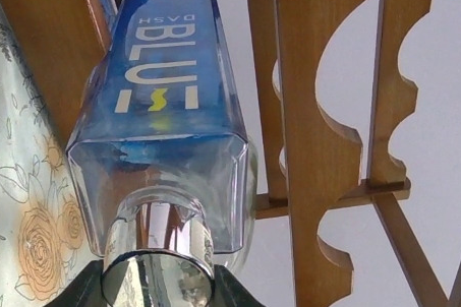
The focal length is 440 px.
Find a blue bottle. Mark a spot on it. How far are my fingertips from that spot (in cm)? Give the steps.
Where the fingertips would meet: pixel (160, 272), depth ≈ 14.9 cm
Blue bottle: pixel (163, 166), depth ≈ 14.8 cm
Ahead = object depth - fingertip depth = 14.8 - 14.9 = -0.1 cm
Right of the fingertips ≈ 0.1 cm
Down from the fingertips ≈ -3.6 cm
Total distance = √(ahead² + right² + down²) = √((-0.1)² + 0.1² + (-3.6)²) = 3.6 cm
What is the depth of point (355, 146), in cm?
22.1
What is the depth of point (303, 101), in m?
0.212
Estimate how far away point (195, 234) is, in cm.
13.4
